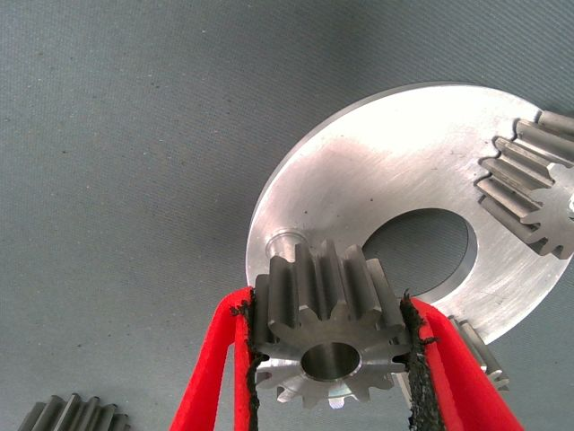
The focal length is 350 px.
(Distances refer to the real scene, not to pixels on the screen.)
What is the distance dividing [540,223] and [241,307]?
0.302ft

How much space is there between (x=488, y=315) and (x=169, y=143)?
0.158 metres

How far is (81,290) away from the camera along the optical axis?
0.143 metres

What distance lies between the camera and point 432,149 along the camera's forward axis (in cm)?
12.0

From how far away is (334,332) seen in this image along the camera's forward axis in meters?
0.081

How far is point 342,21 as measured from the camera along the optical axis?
10.6 cm

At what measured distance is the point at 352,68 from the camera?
11.3cm

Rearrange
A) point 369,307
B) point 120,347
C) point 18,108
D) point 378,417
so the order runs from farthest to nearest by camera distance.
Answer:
point 378,417, point 120,347, point 18,108, point 369,307

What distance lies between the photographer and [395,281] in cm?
15.8

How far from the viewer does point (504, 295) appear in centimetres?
15.8

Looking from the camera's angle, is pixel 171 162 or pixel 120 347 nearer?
pixel 171 162

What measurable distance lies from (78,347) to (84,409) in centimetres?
3.7

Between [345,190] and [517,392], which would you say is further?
[517,392]

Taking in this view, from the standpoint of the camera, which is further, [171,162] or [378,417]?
[378,417]

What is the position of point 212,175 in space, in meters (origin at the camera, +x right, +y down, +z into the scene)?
(-0.029, -0.016, 0.125)

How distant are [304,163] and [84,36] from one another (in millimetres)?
75

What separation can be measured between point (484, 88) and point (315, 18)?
0.192 feet

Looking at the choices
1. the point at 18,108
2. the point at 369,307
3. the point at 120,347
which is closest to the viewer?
the point at 369,307

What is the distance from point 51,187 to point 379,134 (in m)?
0.114

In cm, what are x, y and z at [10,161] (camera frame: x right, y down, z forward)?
(-9.4, -2.0, 11.6)

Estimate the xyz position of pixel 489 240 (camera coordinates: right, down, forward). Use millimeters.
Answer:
(80, 8, 142)

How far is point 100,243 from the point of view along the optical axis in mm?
134

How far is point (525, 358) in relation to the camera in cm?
19.5
